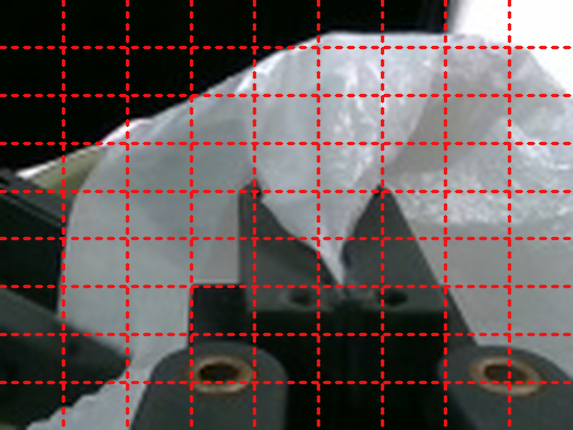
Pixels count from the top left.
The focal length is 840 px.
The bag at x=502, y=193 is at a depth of 15.9 cm.
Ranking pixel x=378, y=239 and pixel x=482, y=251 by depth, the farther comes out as pixel x=482, y=251.
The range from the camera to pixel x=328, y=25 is 164.4 cm.
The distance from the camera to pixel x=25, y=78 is 145.4 cm.
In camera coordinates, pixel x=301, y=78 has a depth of 12.7 cm.
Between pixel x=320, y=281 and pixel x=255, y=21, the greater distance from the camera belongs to pixel x=255, y=21.
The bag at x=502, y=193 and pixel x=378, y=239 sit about 6.9 cm from each other.
